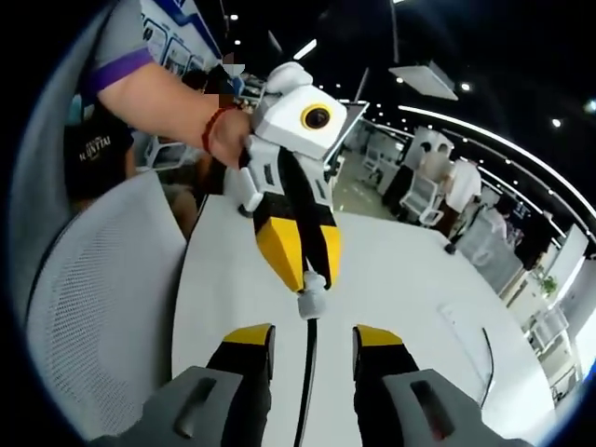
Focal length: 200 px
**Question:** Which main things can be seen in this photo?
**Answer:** A handheld gripper, a person's arm, a table, chairs, cables and ceiling lights.

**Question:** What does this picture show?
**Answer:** A person's hand holds a white gripper with yellow and black jaws over a white table in an office, with another pair of gripper jaws in the foreground.

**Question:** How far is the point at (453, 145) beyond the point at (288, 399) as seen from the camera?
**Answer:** 3.35 metres

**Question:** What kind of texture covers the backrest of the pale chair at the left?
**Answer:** It has a fine mesh texture with many tiny holes.

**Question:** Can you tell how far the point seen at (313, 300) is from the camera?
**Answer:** 0.11 metres

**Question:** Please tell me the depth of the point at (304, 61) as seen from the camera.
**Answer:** 3.31 metres

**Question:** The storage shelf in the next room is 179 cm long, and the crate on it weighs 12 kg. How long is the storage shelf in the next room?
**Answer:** 179 cm

